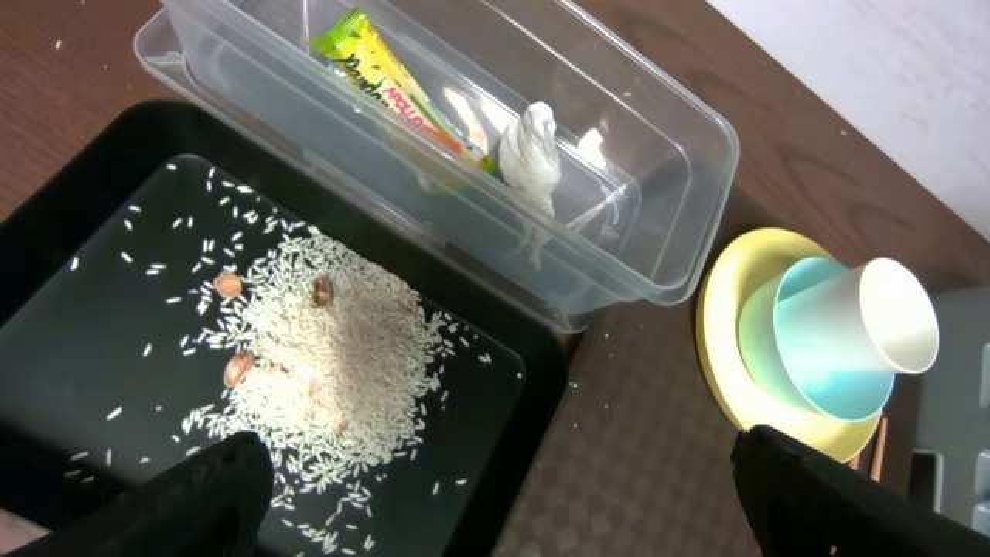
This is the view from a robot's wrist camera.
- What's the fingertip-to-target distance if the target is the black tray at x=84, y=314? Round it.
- The distance from the fingertips to the black tray is 10 inches.
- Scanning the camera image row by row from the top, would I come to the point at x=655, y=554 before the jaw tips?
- No.
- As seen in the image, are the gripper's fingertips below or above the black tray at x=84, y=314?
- The gripper's fingertips appear below the black tray at x=84, y=314 in the image.
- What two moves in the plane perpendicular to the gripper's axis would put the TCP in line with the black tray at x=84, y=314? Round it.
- To center the black tray at x=84, y=314 on the tool axis, the gripper moves 8 inches left and 2 inches down.
